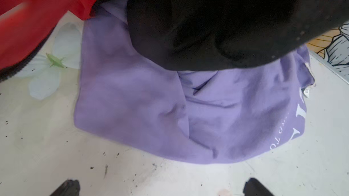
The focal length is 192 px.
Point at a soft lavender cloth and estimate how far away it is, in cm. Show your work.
Position in the image: (155, 110)
Opposite edges: (80, 61), (305, 120)
Size in pixels = sqrt((305 - 80)**2 + (120 - 61)**2) = 233 px
Physical size ~ 28.4 cm
Depth = focal length * physical size / size in pixels = 192 * 28.4 / 233 = 23.4 cm
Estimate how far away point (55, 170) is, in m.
0.188
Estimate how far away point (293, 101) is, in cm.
22.7
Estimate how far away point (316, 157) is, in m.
0.236
